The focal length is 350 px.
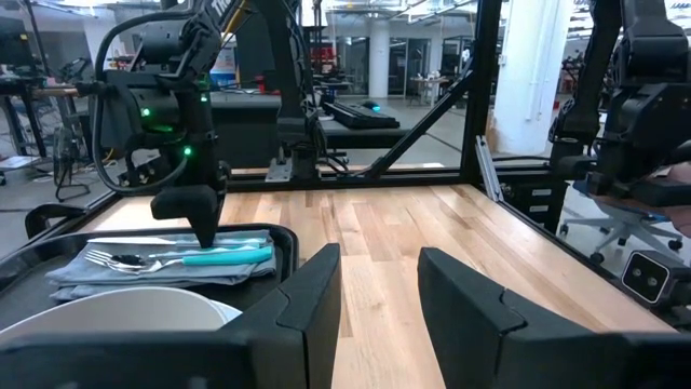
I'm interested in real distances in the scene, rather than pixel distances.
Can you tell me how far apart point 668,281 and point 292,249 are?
422mm

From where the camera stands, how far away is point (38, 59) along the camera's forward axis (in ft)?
9.884

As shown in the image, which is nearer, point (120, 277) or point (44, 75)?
point (120, 277)

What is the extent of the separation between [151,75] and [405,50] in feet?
14.442

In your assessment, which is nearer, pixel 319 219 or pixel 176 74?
pixel 176 74

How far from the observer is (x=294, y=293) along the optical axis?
0.073 meters

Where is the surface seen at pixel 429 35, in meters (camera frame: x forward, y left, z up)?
(4.253, -0.988, 1.988)

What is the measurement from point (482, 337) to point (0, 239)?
2.822 m

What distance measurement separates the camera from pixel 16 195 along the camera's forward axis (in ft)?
8.510

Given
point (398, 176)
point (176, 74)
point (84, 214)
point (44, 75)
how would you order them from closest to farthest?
point (176, 74)
point (84, 214)
point (398, 176)
point (44, 75)

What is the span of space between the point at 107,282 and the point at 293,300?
0.434m

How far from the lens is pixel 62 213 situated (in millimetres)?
533

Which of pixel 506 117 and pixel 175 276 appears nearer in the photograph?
pixel 175 276

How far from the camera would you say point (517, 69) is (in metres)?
3.343

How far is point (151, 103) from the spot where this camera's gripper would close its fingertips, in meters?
0.334

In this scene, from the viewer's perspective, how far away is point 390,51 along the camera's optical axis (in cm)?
430.5

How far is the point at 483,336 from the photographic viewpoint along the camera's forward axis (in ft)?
0.213

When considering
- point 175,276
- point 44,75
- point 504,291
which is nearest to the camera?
point 504,291

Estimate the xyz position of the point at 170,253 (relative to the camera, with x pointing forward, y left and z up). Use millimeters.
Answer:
(438, 225, -70)

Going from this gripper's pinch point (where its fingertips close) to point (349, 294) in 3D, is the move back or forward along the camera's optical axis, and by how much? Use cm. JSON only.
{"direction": "forward", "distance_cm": 29.4}

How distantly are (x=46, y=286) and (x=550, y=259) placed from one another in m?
0.628

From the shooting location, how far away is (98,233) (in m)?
0.478

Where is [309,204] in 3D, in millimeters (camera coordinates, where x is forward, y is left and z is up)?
(634, 71, -13)

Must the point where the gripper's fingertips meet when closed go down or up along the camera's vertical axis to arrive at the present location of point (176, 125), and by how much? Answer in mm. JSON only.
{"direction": "up", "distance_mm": 97}

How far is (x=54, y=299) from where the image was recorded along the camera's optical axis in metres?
0.383

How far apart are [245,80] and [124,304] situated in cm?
116.5

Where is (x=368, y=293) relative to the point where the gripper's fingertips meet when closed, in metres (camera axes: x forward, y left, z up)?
(0.296, -0.013, -0.092)
